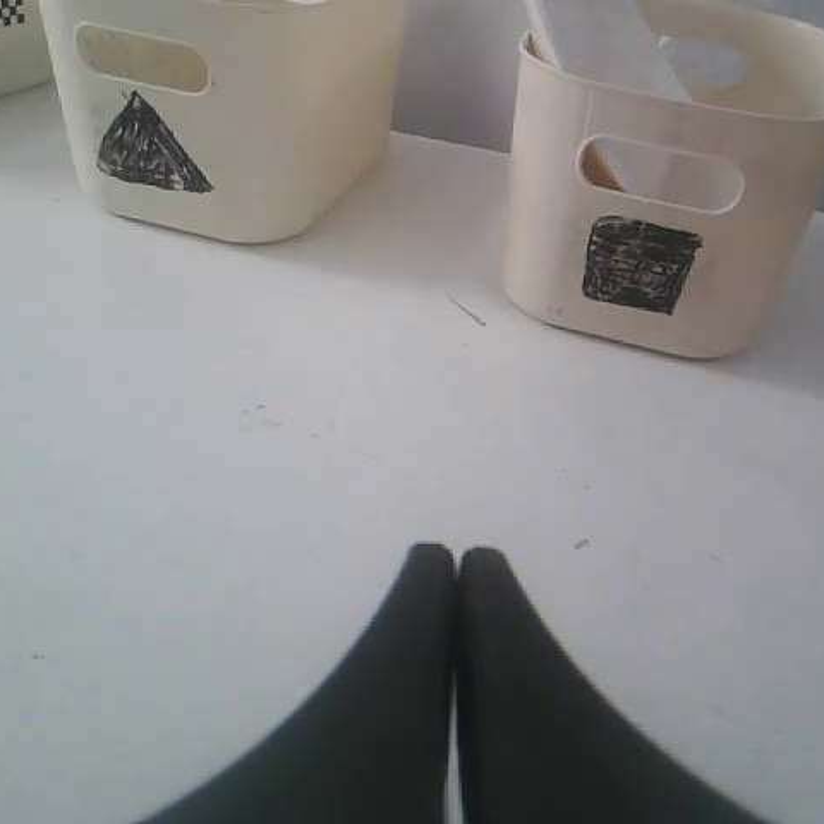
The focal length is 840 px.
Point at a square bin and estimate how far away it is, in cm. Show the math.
Location: (768, 225)
Endpoints: (513, 132), (814, 207)
Apparent span = √((814 − 513)² + (207 − 132)²) = 310 px
Physical span ≈ 15.0 cm
Depth = focal length × physical span ÷ apparent span = 840 × 15.0 ÷ 310 = 40.6 cm
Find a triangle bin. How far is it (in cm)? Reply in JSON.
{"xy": [289, 121], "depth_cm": 49.2}
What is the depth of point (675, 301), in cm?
44.9
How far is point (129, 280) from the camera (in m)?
0.49
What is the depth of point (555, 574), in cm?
33.4
